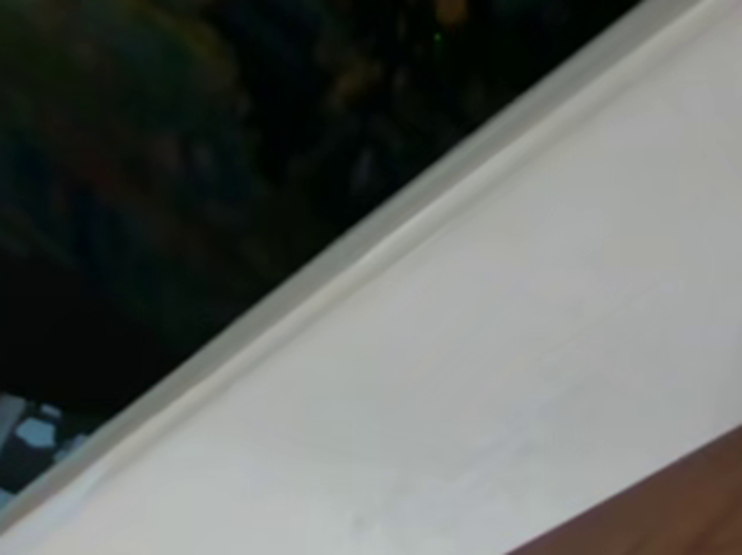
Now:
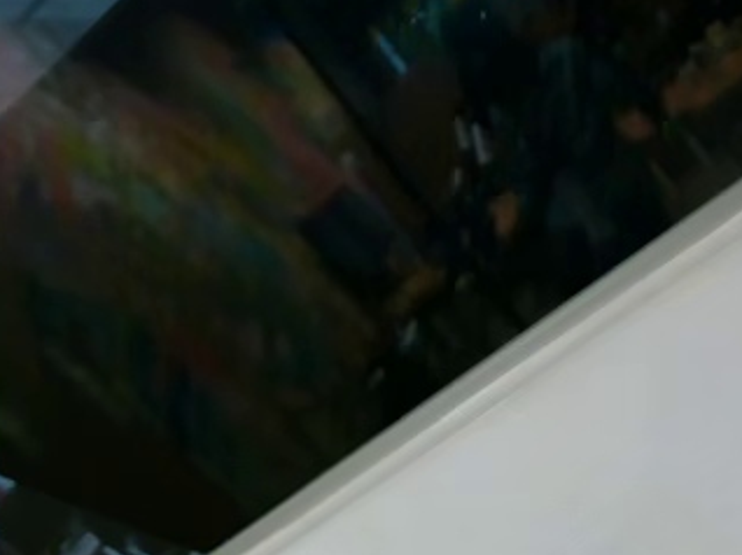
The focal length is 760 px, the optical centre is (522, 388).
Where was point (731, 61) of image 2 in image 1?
out of view
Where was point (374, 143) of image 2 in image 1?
out of view
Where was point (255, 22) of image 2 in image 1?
out of view
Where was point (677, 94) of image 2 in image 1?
out of view
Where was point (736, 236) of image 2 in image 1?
[737, 8]
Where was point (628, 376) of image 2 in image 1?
[597, 196]
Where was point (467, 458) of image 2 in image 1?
[405, 300]
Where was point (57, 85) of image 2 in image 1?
out of view
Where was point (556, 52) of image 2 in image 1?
out of view
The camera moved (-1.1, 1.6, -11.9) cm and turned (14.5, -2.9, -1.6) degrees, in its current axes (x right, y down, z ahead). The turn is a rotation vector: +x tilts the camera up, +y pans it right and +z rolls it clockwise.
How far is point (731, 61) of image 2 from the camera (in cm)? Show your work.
In image 1: out of view, so can't triangulate
Estimated depth ≈ 77.2 cm
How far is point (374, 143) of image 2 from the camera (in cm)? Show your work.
In image 1: out of view, so can't triangulate
Estimated depth ≈ 79.8 cm
